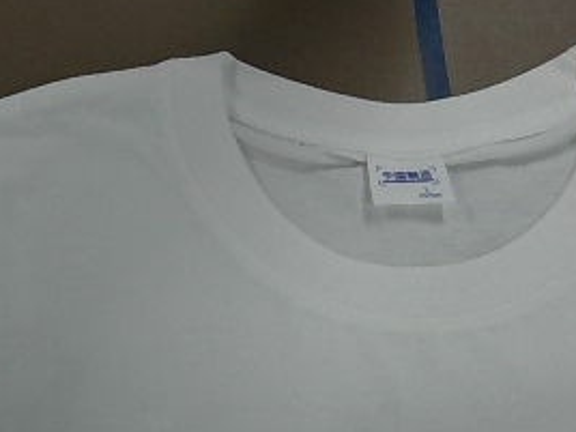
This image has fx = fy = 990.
Distance of the collar located at (392, 291) from the lens (metres)? Format: JSON -> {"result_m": 0.364}
how far away is the collar located at (392, 291) from the spot at pixel (173, 170)
Measure in metres. Format: JSON -> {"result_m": 0.094}
distance camera the spot at pixel (52, 222)
Measure in metres. Format: JSON -> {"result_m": 0.363}
